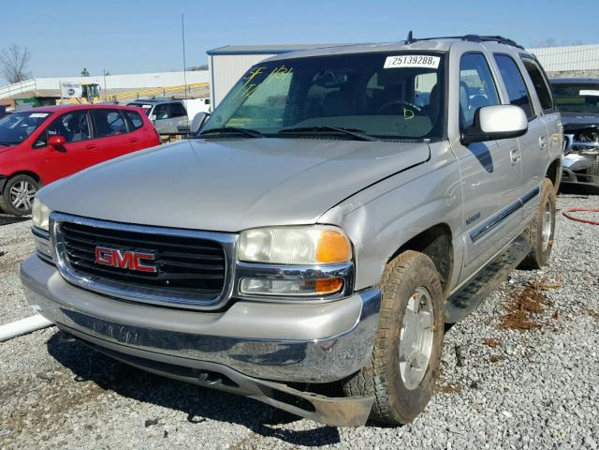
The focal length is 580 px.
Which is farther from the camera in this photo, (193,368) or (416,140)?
(416,140)

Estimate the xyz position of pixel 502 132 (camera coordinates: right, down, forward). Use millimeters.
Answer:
(1141, -519, 3268)

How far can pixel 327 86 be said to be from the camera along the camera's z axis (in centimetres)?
380

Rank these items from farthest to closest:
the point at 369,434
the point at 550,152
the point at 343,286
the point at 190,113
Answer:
the point at 190,113
the point at 550,152
the point at 369,434
the point at 343,286

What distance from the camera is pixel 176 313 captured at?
7.86 ft

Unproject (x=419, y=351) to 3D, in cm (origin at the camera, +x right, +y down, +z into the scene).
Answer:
(61, 64, 293)

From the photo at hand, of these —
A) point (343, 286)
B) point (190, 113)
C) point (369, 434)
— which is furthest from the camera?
point (190, 113)

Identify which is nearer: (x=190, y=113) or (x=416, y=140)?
(x=416, y=140)

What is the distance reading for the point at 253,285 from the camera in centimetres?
227

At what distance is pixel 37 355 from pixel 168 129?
53.7 ft

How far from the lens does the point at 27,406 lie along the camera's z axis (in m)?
3.12

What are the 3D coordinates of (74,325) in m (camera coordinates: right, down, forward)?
(-1.04, 0.47, 2.69)

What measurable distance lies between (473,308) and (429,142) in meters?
1.03

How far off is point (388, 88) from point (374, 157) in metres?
0.88

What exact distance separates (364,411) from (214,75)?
25421mm

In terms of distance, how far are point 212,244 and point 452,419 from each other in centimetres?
156

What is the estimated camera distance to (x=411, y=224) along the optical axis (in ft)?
8.68

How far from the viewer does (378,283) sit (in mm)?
2457

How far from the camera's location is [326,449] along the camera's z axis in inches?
107

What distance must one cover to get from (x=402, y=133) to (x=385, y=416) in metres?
1.56

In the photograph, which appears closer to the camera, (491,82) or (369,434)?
(369,434)

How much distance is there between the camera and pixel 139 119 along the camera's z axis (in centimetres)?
1110

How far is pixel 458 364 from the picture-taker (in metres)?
3.51
